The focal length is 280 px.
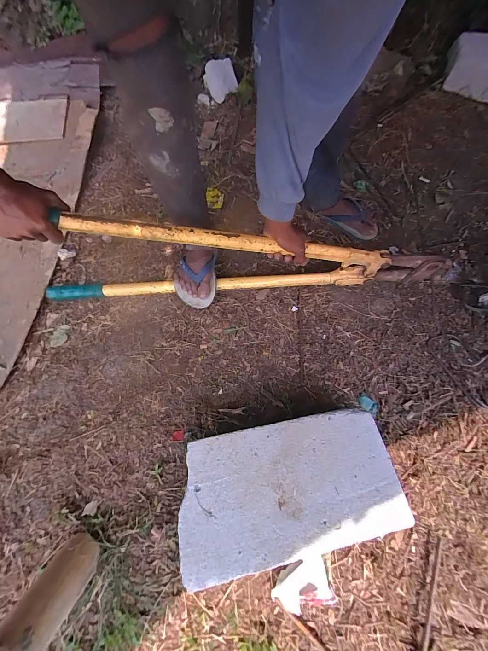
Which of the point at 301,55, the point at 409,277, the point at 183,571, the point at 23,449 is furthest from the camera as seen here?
the point at 409,277

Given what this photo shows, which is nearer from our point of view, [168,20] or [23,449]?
[168,20]

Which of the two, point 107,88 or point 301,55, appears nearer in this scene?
point 301,55

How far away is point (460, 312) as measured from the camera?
707 mm

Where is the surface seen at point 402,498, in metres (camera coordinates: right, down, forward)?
(0.256, 0.280, 0.446)

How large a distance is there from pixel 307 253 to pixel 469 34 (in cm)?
118.3

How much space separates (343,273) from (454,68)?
3.267 ft

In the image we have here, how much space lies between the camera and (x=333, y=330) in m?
0.698

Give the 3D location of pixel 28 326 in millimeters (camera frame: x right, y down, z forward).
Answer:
(-535, 3, 682)

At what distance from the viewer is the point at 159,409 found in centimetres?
59.0

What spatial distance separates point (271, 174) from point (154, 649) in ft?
2.513

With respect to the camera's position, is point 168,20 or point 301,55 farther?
point 168,20

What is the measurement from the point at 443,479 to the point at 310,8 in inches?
29.14

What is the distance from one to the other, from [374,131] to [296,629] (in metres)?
1.374

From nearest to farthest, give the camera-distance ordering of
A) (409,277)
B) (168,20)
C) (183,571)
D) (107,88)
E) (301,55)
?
(301,55) → (168,20) → (183,571) → (409,277) → (107,88)

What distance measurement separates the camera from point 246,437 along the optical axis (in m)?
0.484

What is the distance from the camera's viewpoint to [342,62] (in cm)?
27.1

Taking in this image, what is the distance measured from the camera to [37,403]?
591 millimetres

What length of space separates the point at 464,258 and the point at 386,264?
335mm

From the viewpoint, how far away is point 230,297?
736 millimetres

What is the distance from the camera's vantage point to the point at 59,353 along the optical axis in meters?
0.665

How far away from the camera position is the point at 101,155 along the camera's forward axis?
0.952m

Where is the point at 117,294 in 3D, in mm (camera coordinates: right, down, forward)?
(-327, -80, 711)
